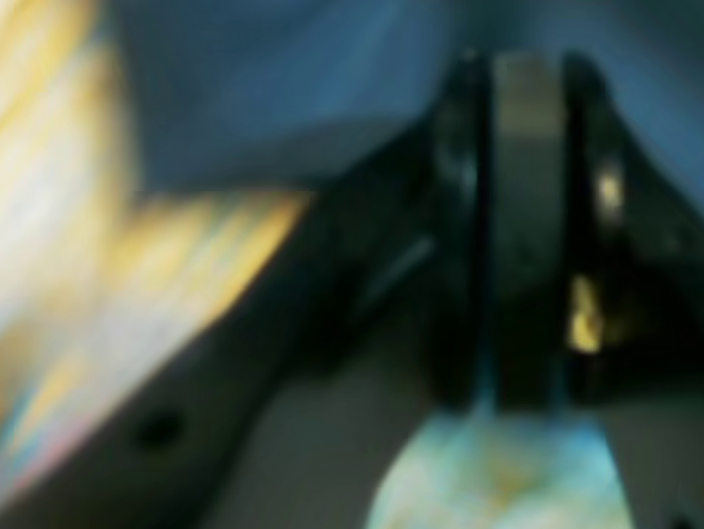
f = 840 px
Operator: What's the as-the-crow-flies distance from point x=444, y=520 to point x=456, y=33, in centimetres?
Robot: Roughly 9.0cm.
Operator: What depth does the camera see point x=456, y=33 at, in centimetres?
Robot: About 14.9cm.
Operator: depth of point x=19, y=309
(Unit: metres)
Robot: 0.159m or so.
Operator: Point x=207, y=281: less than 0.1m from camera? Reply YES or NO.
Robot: NO
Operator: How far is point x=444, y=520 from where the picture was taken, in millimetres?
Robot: Roughly 161mm from the viewpoint.
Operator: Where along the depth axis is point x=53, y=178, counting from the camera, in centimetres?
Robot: 15.6cm, roughly.
